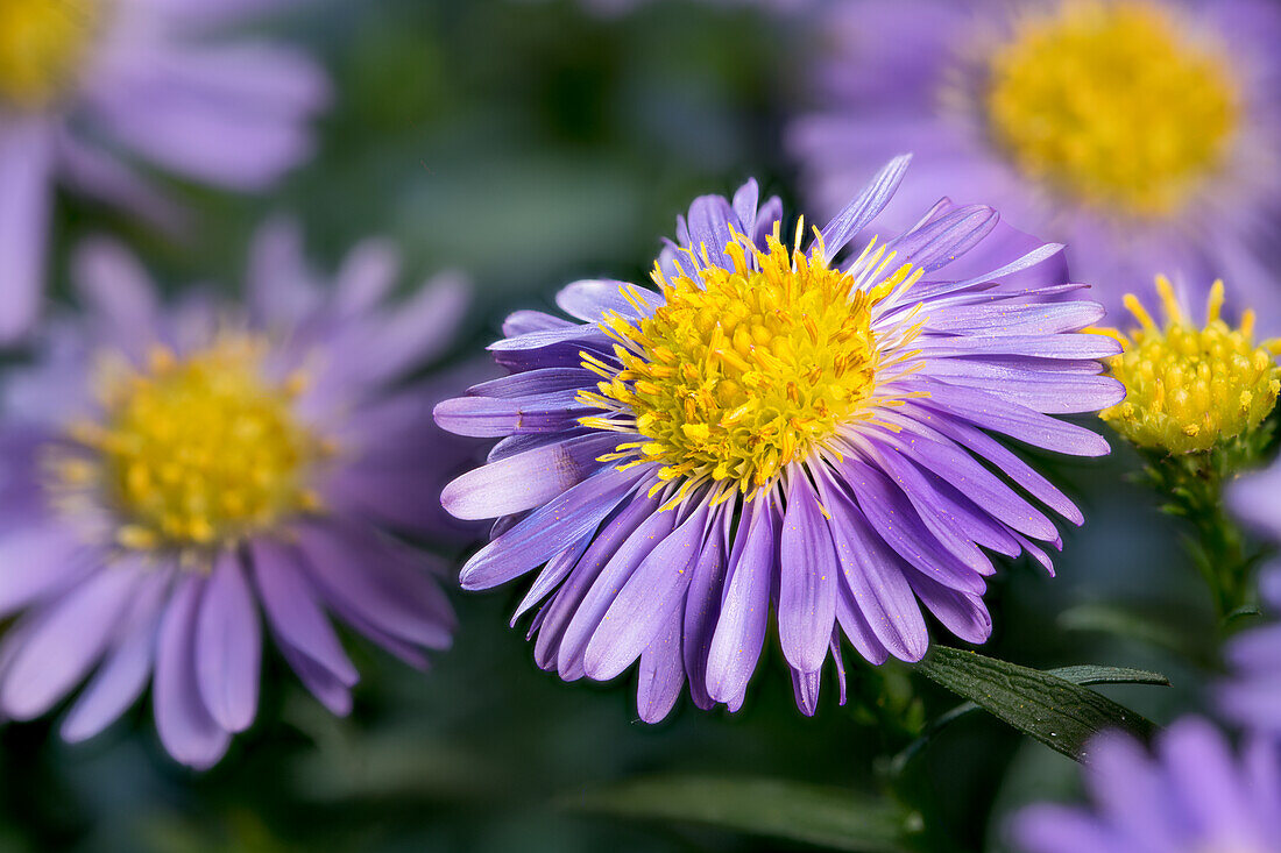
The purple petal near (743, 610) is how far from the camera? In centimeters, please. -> 8.2 cm
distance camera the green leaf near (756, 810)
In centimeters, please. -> 9.6 cm
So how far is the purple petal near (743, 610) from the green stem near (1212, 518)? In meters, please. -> 0.024 m
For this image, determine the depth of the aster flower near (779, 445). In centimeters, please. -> 8.8 cm
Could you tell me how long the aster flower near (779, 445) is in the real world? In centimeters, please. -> 3.1 cm
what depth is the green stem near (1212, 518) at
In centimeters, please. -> 8.9 cm
